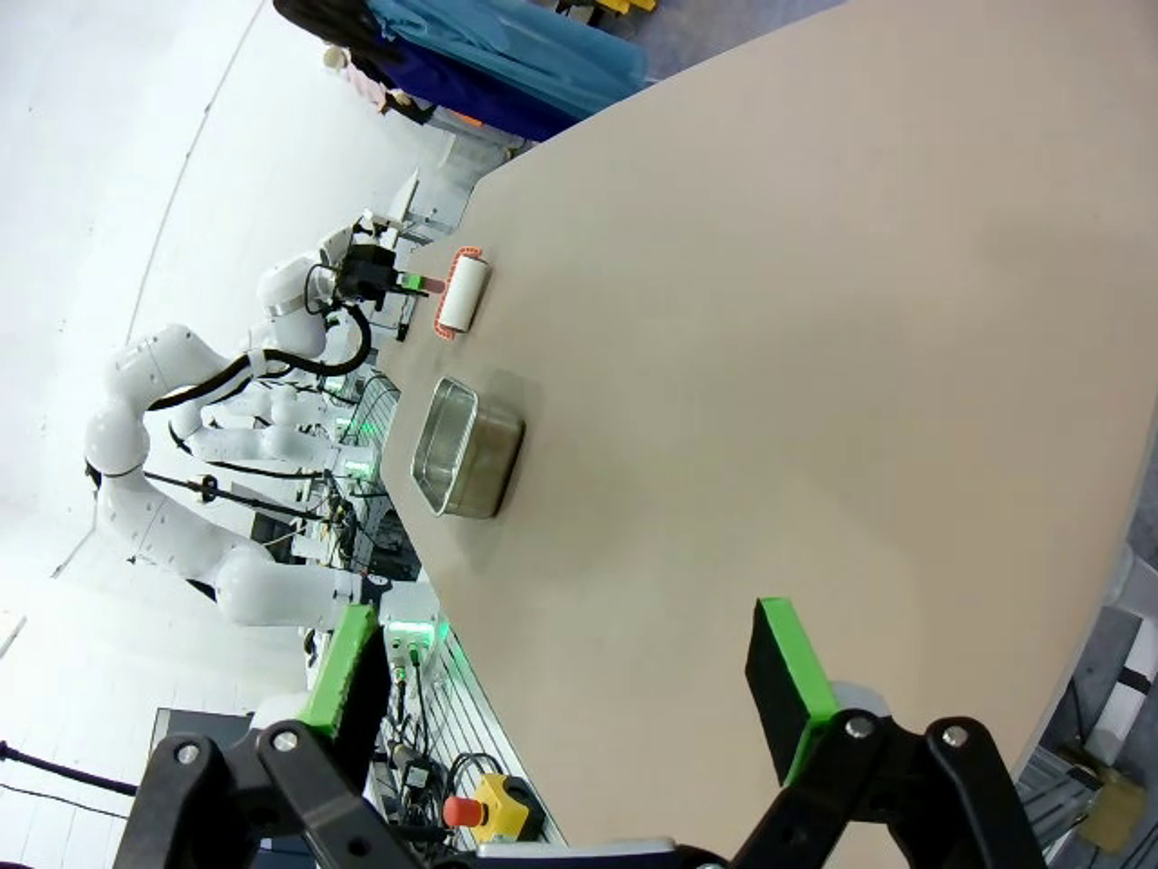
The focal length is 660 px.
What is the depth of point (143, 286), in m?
4.053
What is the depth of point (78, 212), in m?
3.632
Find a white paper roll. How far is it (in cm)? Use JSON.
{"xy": [467, 281], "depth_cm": 88.7}
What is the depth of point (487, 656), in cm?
56.9
